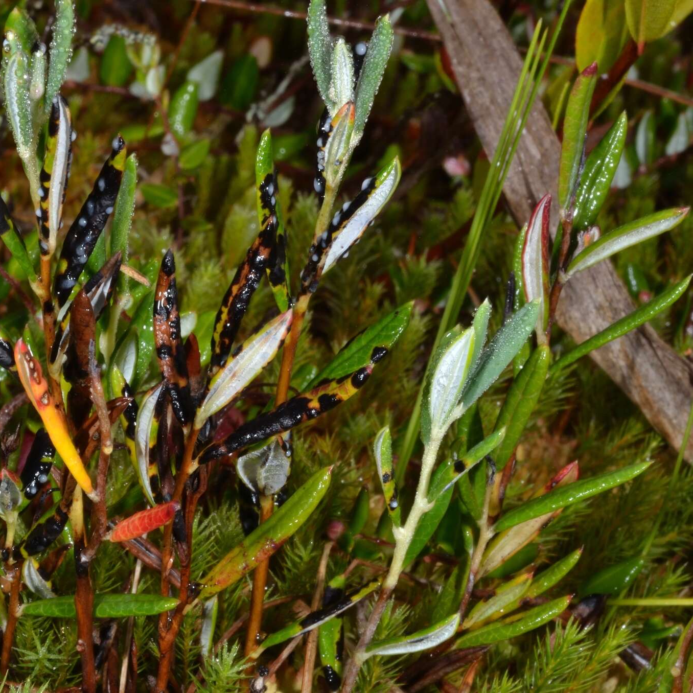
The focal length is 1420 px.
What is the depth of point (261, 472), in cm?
23.7
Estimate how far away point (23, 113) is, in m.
0.212
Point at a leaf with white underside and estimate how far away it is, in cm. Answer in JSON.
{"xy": [537, 261], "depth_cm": 24.9}
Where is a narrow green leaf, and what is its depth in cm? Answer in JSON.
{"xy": [102, 606], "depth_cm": 23.8}
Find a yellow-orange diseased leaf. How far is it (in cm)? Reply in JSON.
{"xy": [49, 413], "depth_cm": 20.9}
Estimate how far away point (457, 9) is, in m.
0.355
